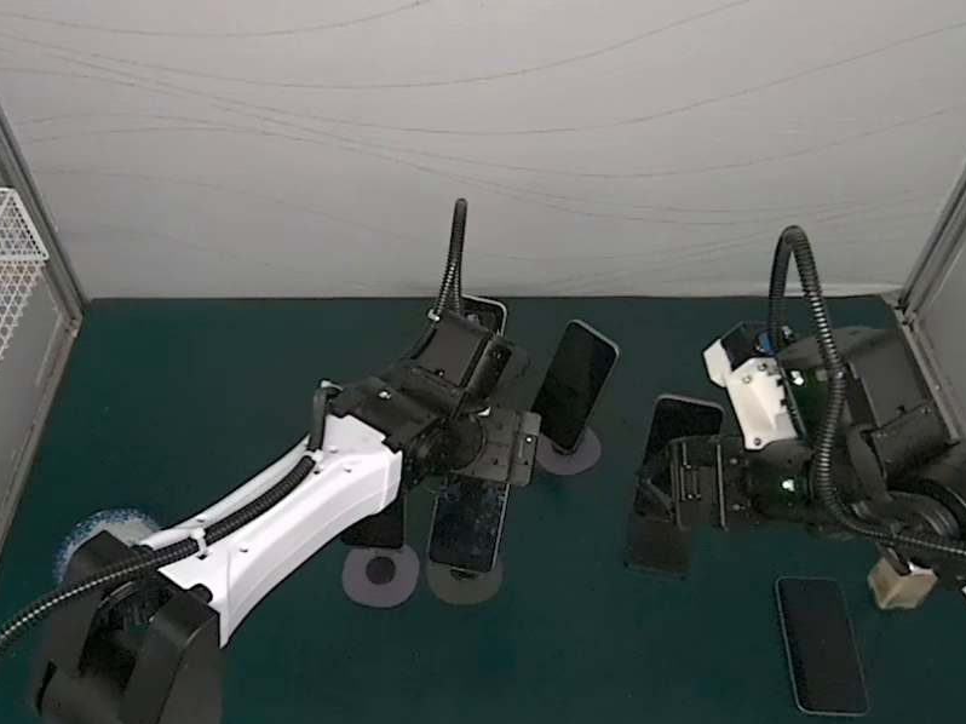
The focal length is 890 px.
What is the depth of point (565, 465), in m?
1.05
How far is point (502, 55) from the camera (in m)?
0.98
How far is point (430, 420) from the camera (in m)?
0.62
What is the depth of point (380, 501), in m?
0.61
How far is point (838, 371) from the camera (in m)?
0.51
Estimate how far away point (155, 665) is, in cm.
46.1
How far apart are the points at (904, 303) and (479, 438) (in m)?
0.83
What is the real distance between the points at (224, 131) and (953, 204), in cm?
93.0
